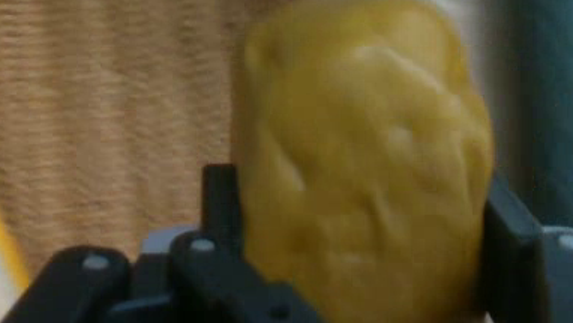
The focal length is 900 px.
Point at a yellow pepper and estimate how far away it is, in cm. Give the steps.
Position in the image: (366, 150)
Endpoints: (236, 162), (491, 174)
Span in pixels = √((491 − 236)² + (174 − 162)²) = 255 px
Actual span ≈ 4.4 cm
Distance = focal length × actual span ÷ span in pixels = 900 × 4.4 ÷ 255 = 15.5 cm
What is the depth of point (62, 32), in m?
0.40
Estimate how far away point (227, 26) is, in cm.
39.7
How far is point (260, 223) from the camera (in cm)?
15.4
